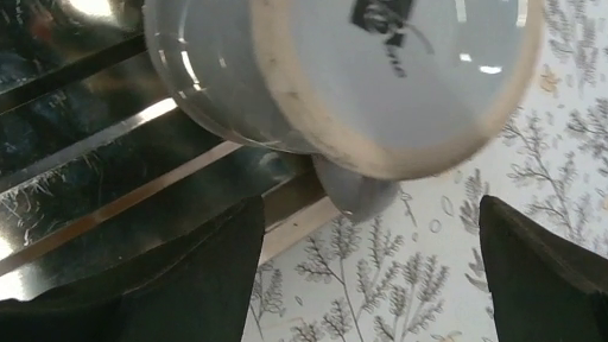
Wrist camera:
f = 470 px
Prompt: How far apart sideways are the gripper tips and the white speckled mug near <348, 14>, and in what direction? Give it in millimeters. Roughly is fine.
Response: left 3 mm

